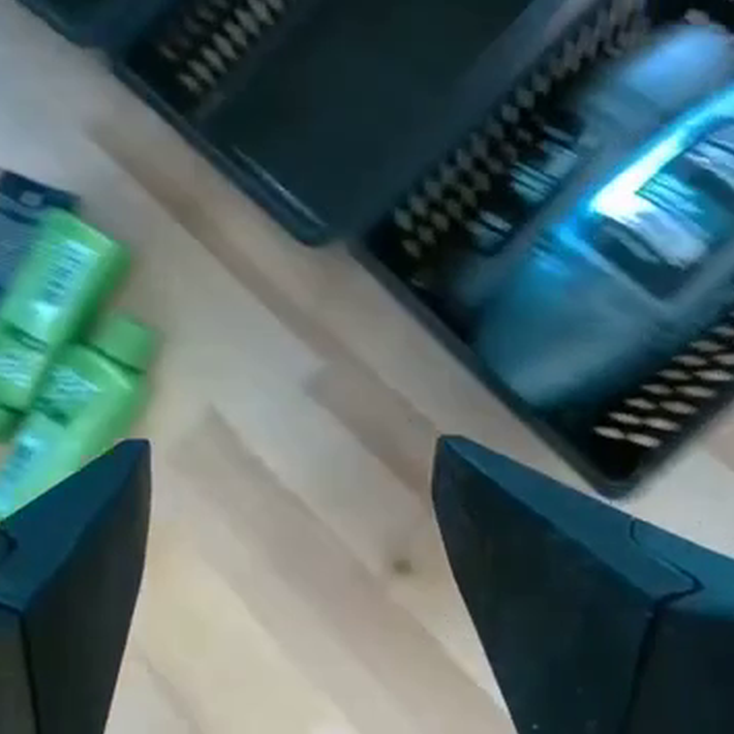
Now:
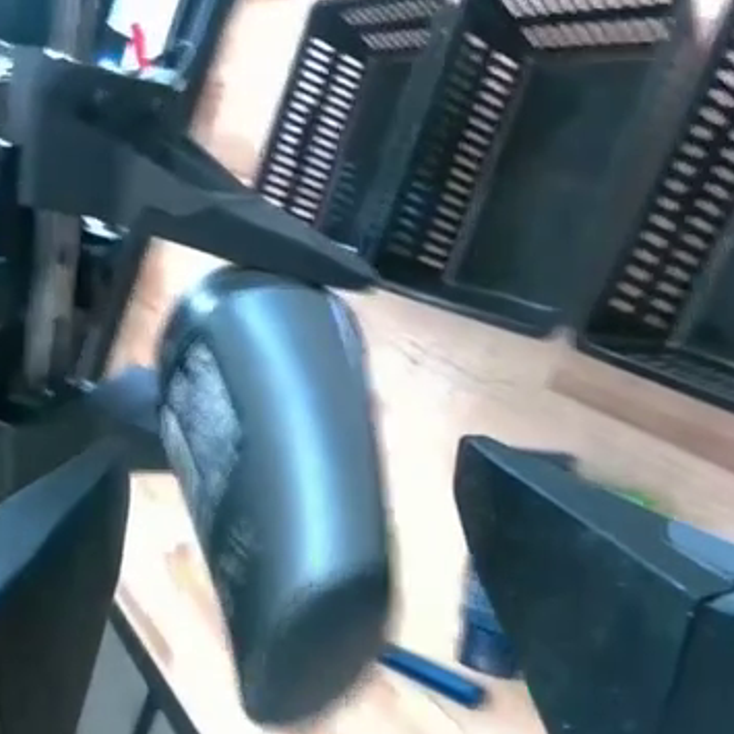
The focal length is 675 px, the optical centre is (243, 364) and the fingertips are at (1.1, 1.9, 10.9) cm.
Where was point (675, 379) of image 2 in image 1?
[195, 137]
